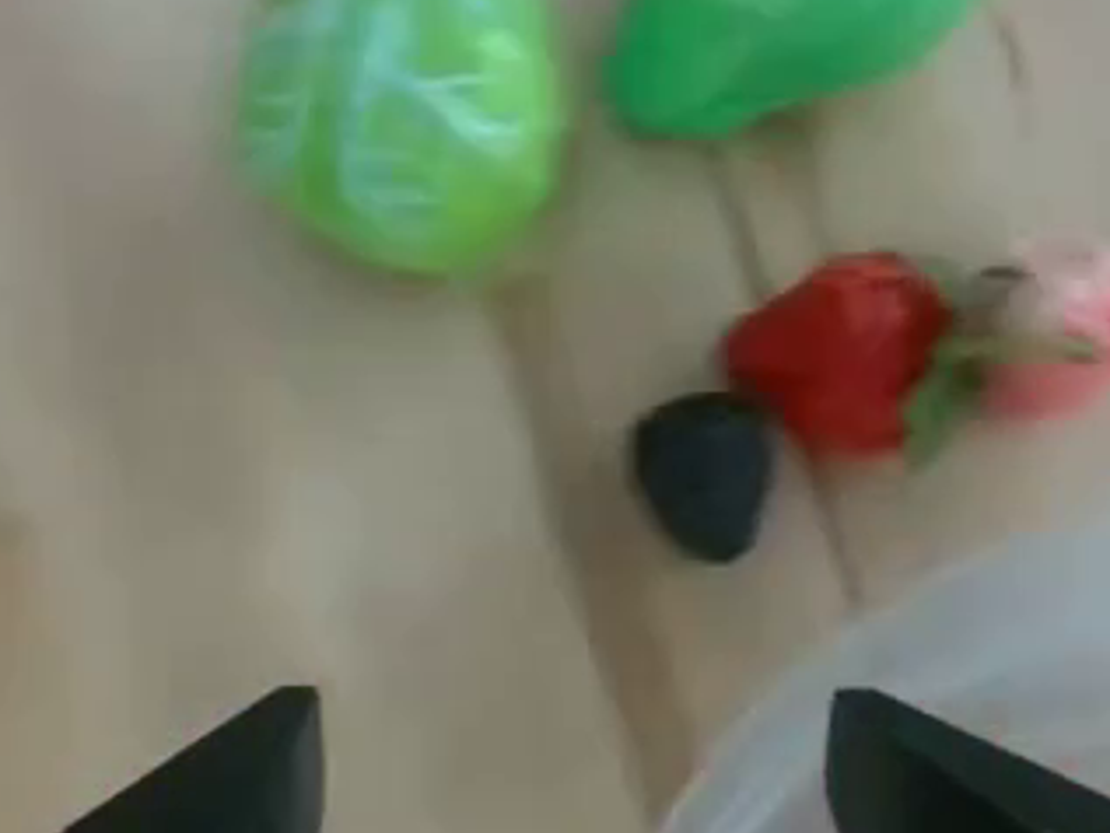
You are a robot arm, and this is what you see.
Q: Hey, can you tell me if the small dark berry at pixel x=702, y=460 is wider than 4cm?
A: no
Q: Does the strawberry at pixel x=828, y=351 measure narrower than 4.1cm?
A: yes
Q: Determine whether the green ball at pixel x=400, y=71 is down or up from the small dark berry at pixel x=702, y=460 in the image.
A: up
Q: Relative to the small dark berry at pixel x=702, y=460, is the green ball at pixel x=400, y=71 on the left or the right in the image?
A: left
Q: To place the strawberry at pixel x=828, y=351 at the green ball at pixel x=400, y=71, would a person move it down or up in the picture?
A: up
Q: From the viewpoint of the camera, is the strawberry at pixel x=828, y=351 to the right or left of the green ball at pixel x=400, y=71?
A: right
